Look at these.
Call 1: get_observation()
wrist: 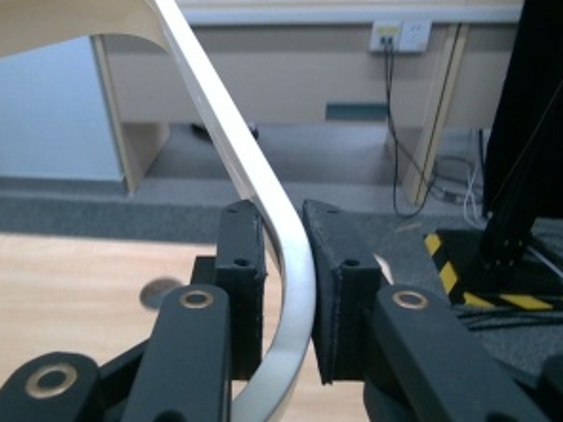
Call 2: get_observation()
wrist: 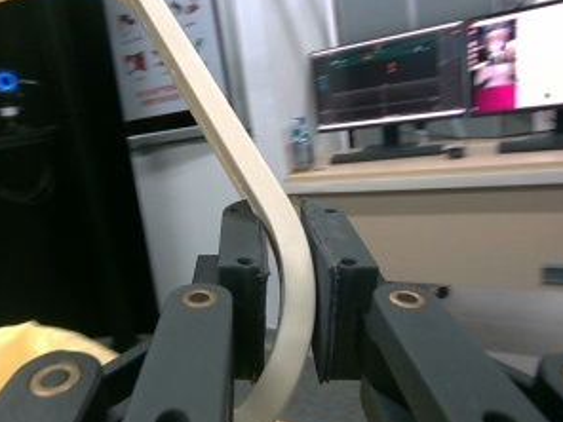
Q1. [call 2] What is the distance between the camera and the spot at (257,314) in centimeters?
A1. 7.9

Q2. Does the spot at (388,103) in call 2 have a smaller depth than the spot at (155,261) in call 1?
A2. nope

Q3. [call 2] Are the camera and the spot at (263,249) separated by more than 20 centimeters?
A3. nope

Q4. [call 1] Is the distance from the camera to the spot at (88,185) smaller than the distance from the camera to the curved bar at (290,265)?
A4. nope

